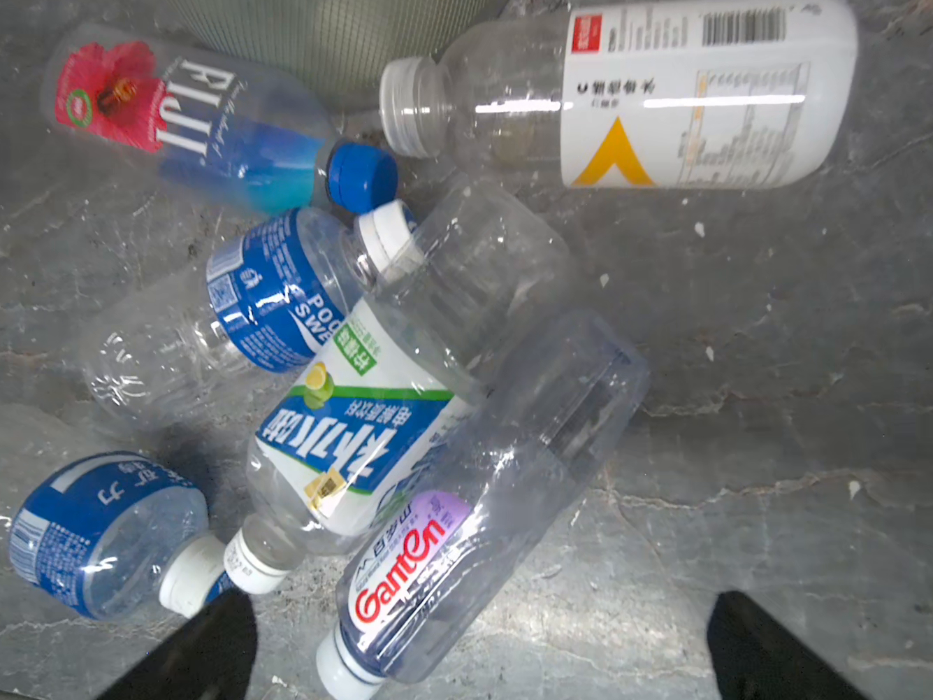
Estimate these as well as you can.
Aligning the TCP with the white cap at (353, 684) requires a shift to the left.
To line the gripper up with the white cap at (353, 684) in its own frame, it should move 5.8 cm to the left and 11.7 cm down.
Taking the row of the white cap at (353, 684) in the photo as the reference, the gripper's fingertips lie above it.
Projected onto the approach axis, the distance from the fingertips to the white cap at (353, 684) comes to 5.2 cm.
